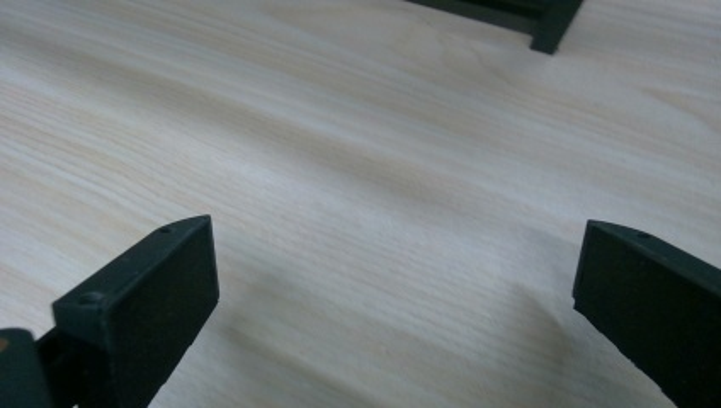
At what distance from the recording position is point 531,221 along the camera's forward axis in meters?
0.117

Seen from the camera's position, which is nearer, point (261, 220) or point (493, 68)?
point (261, 220)

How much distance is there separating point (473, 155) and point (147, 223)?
11.0 centimetres

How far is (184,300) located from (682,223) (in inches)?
5.68

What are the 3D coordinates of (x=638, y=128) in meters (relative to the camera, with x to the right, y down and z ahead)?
(0.103, -0.028, 0.135)

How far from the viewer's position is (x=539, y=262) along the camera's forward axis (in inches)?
4.34

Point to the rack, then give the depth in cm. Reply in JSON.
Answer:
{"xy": [551, 26], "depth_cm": 14.6}

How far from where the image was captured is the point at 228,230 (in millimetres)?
115

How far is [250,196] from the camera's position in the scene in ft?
0.395

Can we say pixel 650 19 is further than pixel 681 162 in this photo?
Yes

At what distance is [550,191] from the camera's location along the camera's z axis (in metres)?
0.122

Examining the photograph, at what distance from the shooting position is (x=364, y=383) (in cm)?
9.4

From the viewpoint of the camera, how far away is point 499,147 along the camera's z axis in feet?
0.428

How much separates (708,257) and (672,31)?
0.110 metres

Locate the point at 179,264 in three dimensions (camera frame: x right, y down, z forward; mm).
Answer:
(-34, 11, 69)

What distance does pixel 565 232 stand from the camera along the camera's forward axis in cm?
11.5

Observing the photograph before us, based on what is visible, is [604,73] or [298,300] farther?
[604,73]

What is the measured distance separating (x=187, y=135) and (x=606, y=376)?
5.84 inches
